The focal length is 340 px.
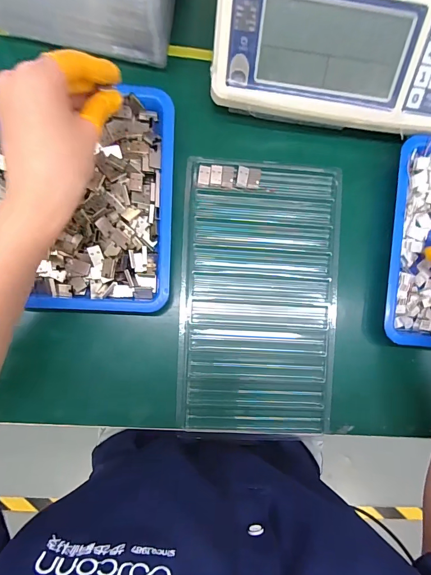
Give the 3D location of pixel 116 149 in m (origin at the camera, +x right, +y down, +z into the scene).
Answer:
(-0.095, -0.130, 0.369)

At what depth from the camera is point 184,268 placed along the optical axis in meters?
0.375

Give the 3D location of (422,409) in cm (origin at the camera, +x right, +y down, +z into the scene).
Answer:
(24.3, 14.4, 36.8)

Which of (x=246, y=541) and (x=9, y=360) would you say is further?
(x=9, y=360)

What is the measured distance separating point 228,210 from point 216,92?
4.20 inches

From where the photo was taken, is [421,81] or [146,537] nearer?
[146,537]

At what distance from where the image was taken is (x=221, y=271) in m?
0.374

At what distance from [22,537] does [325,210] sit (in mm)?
381

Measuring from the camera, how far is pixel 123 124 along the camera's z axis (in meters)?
0.375

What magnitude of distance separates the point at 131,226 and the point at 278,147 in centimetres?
18.3

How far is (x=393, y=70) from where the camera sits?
352 mm

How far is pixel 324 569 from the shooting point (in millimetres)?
187

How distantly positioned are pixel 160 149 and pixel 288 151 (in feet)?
0.451

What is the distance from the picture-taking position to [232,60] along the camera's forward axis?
358 mm

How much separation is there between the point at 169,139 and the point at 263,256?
0.146m

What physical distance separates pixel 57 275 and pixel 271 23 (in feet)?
0.983

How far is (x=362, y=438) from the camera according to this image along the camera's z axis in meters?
1.102

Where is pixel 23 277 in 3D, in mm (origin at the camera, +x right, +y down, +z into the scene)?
(-149, -4, 281)

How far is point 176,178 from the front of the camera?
390mm

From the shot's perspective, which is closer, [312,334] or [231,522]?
[231,522]

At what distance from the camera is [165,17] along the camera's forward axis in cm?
38.1
